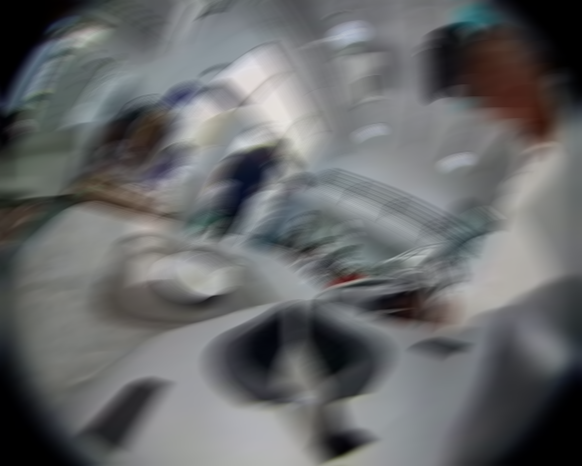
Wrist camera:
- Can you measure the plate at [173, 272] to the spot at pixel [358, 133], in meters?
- About 7.0 meters.
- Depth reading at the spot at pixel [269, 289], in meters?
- About 0.4 meters.
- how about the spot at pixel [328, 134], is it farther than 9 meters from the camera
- No.
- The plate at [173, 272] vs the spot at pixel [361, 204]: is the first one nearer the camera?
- Yes.
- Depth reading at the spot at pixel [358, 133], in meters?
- About 4.8 meters.
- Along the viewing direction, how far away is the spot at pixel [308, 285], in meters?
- About 0.7 meters.
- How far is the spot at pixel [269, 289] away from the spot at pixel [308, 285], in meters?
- About 0.3 meters.
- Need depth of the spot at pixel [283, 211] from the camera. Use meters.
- About 1.7 meters.
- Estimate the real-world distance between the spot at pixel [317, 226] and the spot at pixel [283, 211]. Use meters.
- About 5.6 meters.
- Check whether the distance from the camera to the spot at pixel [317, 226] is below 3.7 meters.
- No.
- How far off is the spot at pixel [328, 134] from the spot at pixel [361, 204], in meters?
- About 3.0 meters.
